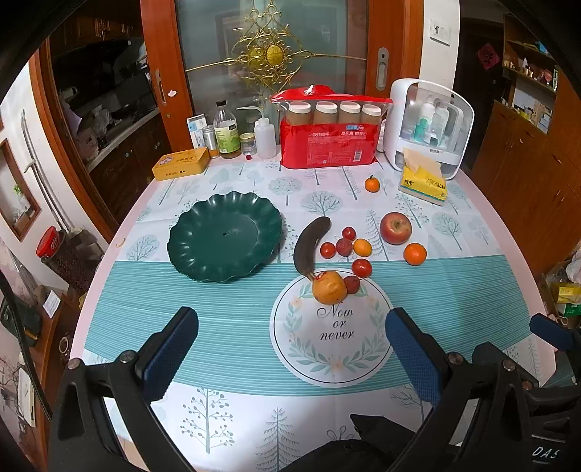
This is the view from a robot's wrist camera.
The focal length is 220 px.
Is distance camera to the small tangerine at (372, 184) smaller than 20 centimeters? Answer in JSON.
=> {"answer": false}
Judging by depth only, is the yellow-orange pear-like fruit at (329, 287) nearer to the viewer than the blackened banana at (311, 243)? Answer in JSON.
=> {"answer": true}
When you look at this photo, can you tell me which of the two, the yellow tin at (181, 163) or the empty dark green scalloped plate at (225, 236), is positioned farther away from the camera that took it? Answer in JSON.
=> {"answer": "yellow tin"}
